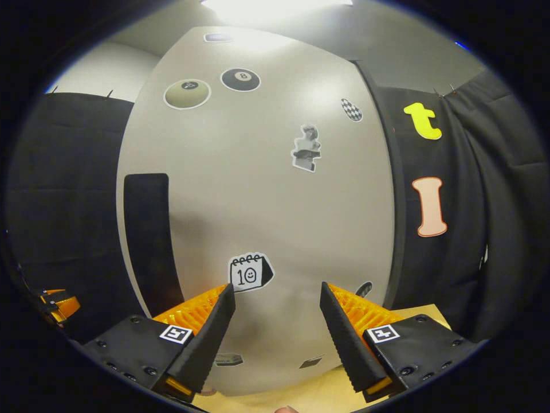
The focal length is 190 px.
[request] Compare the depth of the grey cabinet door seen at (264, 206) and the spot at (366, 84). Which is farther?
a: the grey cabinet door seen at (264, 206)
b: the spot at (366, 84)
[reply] b: the spot at (366, 84)
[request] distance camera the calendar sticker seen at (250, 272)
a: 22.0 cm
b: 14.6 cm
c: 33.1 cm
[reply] b: 14.6 cm
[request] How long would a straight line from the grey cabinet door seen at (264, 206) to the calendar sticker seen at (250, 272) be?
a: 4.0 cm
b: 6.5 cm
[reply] b: 6.5 cm
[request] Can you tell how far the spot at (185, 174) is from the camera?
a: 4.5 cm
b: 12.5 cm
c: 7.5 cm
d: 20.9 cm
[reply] b: 12.5 cm
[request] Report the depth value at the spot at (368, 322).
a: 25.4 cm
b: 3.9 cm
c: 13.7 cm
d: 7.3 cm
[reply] d: 7.3 cm
